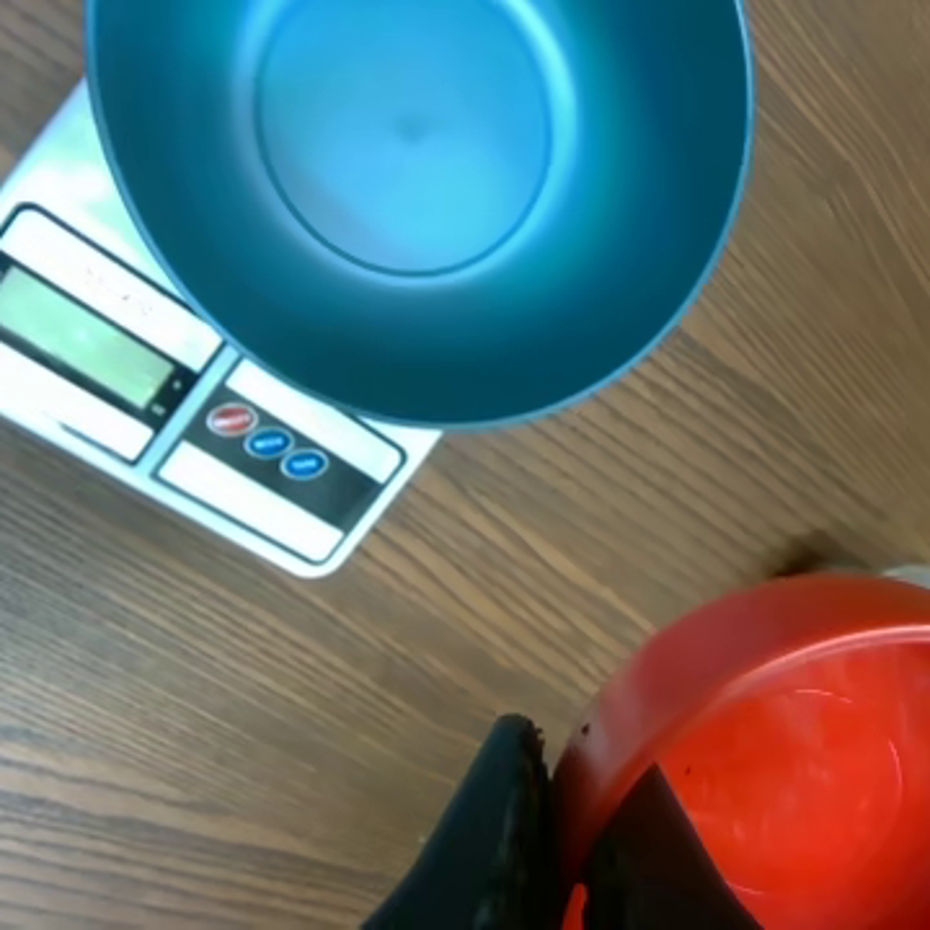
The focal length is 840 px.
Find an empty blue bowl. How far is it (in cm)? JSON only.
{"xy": [424, 179], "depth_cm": 27.1}
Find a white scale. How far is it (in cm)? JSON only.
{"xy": [37, 326], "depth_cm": 25.3}
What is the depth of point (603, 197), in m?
0.28
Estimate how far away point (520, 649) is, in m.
0.37
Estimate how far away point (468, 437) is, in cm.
33.9
